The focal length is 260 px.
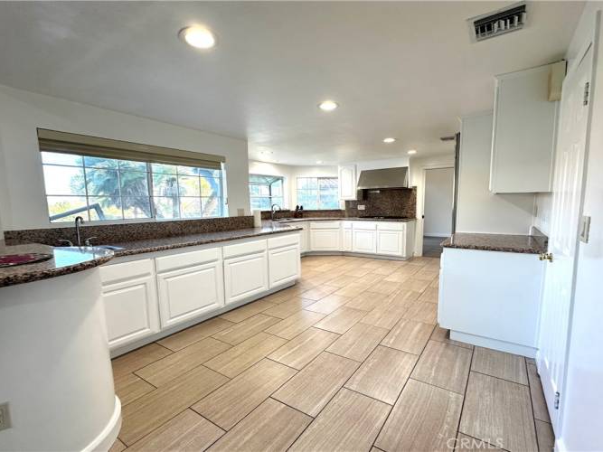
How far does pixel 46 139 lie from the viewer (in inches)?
85.9

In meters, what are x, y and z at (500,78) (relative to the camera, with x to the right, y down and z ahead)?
(1.49, -1.11, 1.96)

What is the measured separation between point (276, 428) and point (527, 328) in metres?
1.91

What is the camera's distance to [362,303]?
313 centimetres

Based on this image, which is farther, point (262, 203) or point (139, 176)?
point (262, 203)

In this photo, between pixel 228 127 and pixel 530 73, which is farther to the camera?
pixel 228 127

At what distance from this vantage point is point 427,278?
403 centimetres

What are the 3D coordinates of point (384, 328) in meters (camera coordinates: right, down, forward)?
(0.79, 0.97, 2.48)

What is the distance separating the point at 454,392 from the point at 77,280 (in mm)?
2177

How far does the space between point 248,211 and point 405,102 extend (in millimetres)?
2427

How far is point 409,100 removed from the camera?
2405mm

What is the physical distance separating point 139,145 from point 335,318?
2732 millimetres

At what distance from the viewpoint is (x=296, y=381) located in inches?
69.5

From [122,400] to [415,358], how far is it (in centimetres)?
202

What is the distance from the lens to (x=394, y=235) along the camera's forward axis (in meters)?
5.21

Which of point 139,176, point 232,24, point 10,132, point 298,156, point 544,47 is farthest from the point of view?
point 298,156

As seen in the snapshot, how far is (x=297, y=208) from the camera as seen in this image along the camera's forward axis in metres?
6.20

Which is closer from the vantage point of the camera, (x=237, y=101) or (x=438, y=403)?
(x=438, y=403)

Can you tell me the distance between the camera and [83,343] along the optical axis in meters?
1.23

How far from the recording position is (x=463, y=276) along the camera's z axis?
2129 millimetres

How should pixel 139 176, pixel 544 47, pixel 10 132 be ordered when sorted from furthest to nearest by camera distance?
1. pixel 139 176
2. pixel 10 132
3. pixel 544 47

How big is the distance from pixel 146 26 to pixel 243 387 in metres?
2.16

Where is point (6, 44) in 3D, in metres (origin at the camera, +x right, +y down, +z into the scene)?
(-1.68, -1.03, 1.49)
